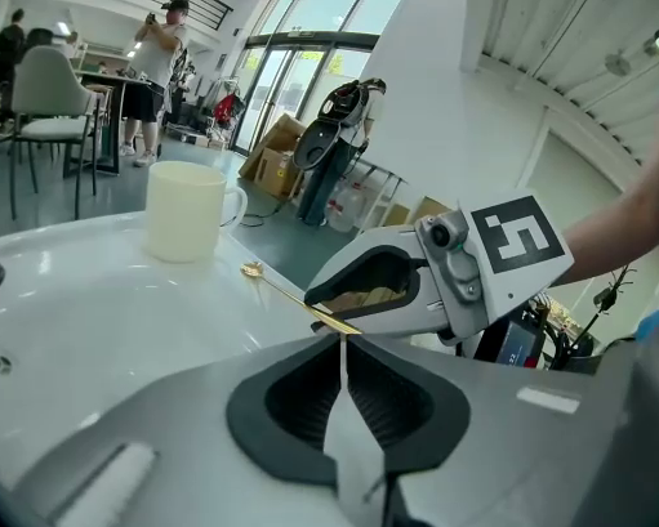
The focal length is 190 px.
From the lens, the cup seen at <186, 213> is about 0.16 metres away.
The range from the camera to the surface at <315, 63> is 2.30 metres.
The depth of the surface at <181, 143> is 2.59 metres.
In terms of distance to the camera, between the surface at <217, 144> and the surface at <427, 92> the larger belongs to the surface at <217, 144>.
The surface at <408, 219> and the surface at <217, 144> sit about 3.80 metres from each other.
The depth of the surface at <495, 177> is 1.59 metres.
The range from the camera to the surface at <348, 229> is 2.10 metres.
